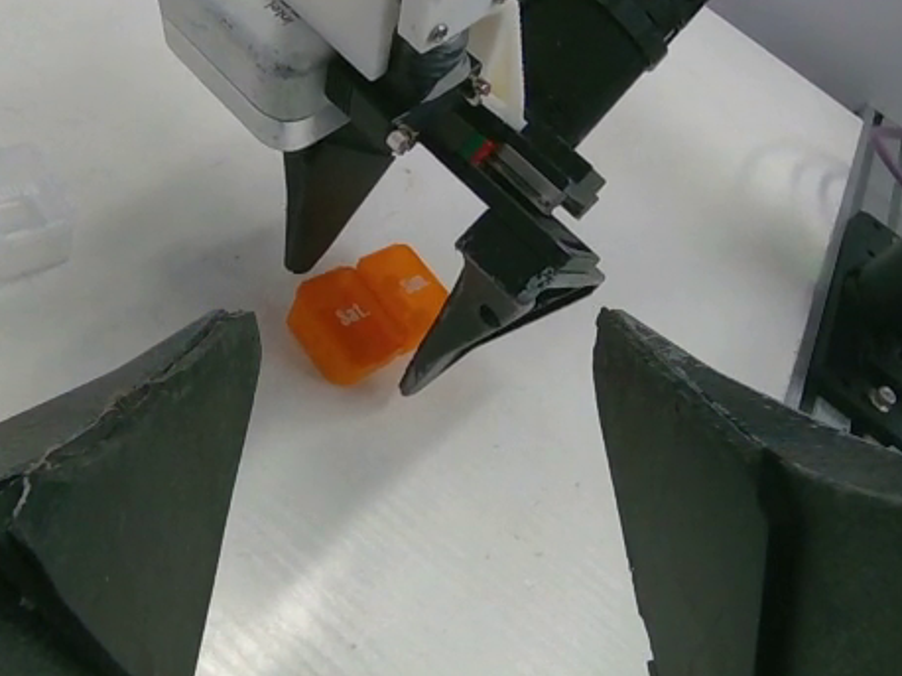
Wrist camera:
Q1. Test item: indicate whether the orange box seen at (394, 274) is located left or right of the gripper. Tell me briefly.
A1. Left!

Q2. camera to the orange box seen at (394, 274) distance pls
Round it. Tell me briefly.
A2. Close to 12 inches.

